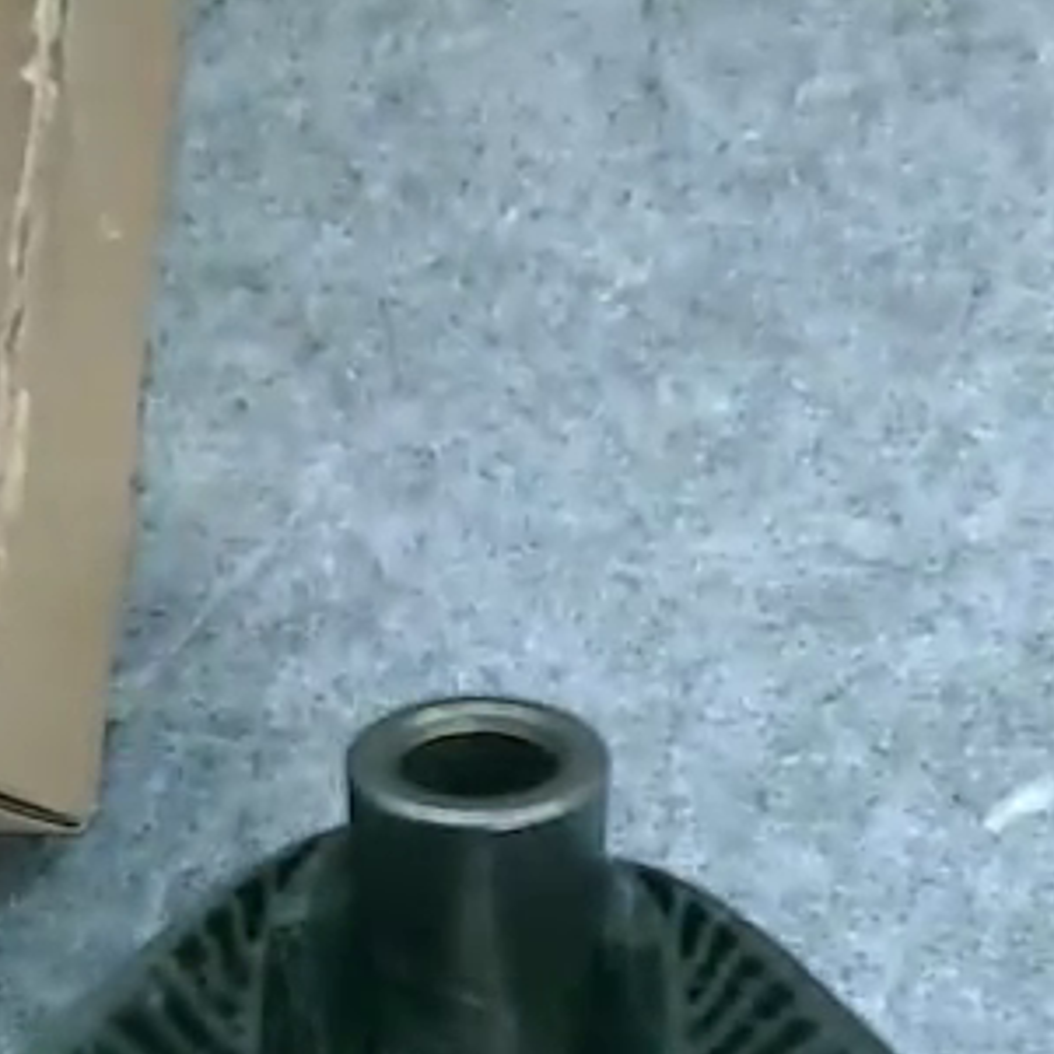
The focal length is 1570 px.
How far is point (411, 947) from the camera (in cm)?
11.2
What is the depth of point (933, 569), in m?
0.21
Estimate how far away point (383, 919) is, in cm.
11.2
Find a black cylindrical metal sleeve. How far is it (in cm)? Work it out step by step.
Pixel: (477, 866)
Edges: (355, 968), (596, 953)
Size in the image = √((596 − 355)² + (968 − 953)²) = 241 px
Real size ≈ 1.8 cm
Distance from the camera = focal length × real size / size in the image = 1570 × 1.8 / 241 = 11.7 cm
